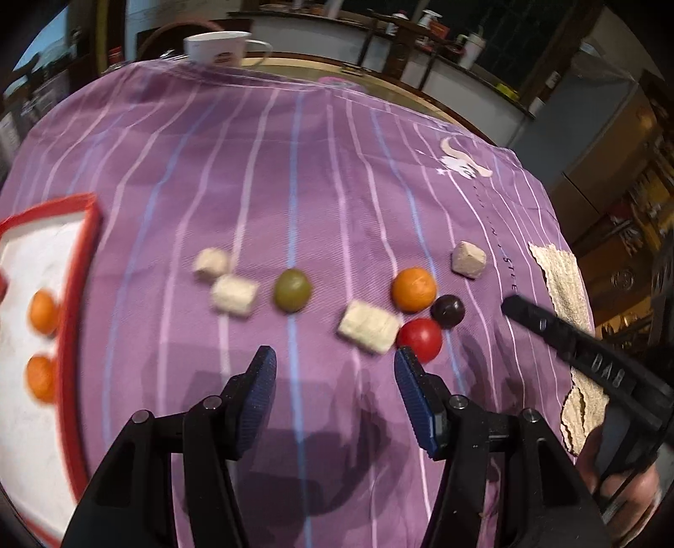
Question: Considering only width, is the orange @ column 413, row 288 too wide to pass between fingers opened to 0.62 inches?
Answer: yes

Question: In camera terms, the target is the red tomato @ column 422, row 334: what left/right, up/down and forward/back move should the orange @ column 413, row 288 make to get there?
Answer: 0.1 inches to the right, 1.2 inches down, 0.7 inches back

